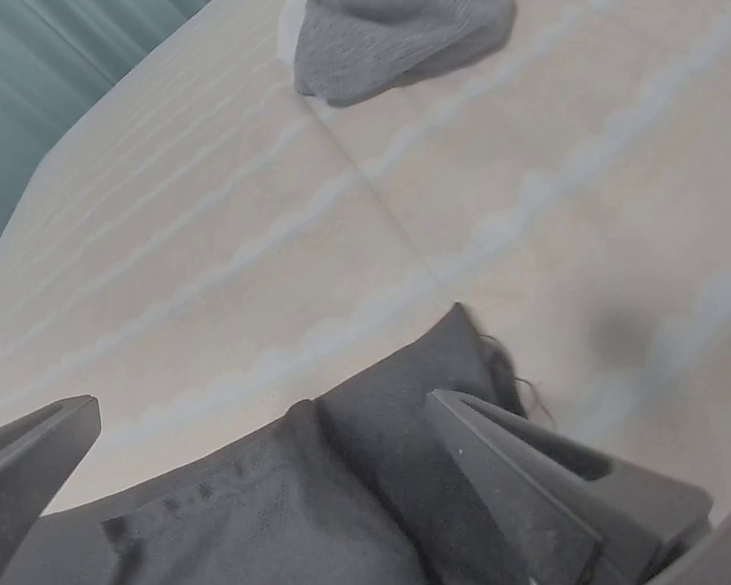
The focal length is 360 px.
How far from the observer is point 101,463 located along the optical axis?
17.4 cm

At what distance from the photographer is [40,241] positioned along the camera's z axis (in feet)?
1.389

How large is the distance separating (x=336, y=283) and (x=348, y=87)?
0.134 meters

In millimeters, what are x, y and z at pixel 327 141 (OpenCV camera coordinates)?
(-21, -96, 218)

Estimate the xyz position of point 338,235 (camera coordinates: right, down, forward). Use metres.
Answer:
(-0.013, -0.029, 0.183)

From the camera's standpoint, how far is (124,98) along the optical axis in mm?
631

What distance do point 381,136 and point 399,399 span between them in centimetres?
14.5

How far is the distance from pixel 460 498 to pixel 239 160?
0.830 ft

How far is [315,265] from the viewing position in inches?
7.11

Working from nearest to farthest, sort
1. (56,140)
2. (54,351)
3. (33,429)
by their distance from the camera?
1. (33,429)
2. (54,351)
3. (56,140)

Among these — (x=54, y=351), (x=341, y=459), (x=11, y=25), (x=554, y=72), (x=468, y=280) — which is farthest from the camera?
(x=11, y=25)

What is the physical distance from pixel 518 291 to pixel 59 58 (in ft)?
5.532

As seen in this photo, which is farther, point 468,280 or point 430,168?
point 430,168

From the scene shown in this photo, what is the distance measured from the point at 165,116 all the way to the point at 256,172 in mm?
284

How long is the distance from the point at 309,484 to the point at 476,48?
233 millimetres

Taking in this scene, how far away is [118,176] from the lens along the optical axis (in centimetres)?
36.9

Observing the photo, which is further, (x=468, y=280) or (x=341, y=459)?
(x=468, y=280)

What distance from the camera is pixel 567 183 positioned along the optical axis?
5.69 inches

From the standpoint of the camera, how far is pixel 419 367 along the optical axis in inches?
5.03

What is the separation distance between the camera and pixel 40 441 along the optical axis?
53 millimetres

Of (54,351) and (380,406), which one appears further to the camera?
(54,351)

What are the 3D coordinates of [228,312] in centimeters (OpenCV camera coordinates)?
(-7.4, 1.3, 18.9)

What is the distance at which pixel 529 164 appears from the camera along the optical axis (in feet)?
0.510
